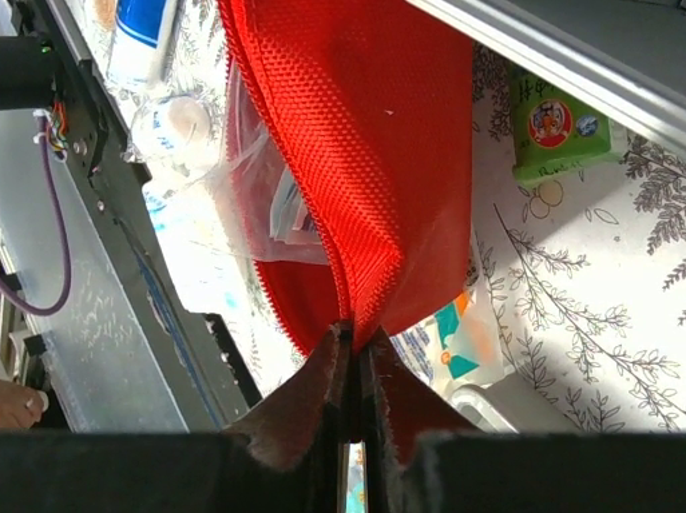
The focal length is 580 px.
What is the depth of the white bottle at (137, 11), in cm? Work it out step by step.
Real span ~ 3.4 cm
Edge pixels: (117, 8), (175, 18)
Span in the image = sqrt((175 - 117)**2 + (18 - 8)**2) = 59 px
Depth = focal length * real span / span in the image = 580 * 3.4 / 59 = 33.4 cm
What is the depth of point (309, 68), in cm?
10.3
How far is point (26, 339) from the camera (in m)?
0.846
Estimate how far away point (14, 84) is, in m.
0.488
